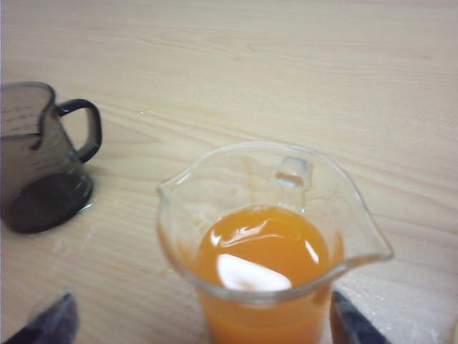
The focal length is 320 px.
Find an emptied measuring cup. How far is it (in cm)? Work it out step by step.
Pixel: (46, 183)
Opposite edges: (51, 87), (51, 227)
Size in the image = 227 - 87 = 140 px
True size ≈ 7.8 cm
Distance = focal length × true size / size in the image = 320 × 7.8 / 140 = 17.8 cm
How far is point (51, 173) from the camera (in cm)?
16.4
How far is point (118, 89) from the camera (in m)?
0.29
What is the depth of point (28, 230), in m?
0.17
